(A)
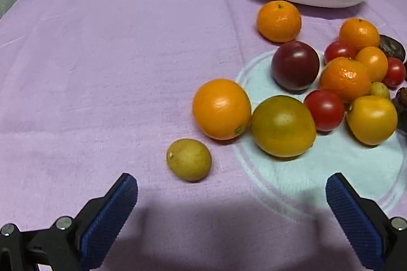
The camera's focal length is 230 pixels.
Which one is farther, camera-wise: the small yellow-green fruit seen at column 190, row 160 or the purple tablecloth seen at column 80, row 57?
purple tablecloth
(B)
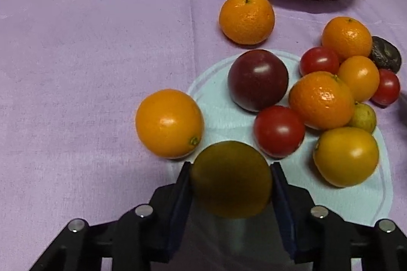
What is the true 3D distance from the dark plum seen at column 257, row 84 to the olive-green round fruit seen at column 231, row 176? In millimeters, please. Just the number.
58
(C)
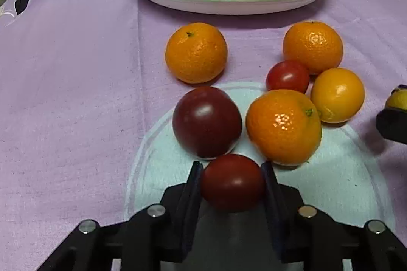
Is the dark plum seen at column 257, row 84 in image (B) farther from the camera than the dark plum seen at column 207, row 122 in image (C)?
Yes.
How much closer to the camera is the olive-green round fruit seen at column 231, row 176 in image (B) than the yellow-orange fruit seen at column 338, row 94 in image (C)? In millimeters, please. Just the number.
29
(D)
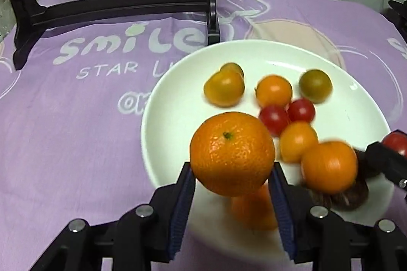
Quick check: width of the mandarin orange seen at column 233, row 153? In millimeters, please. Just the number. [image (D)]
42
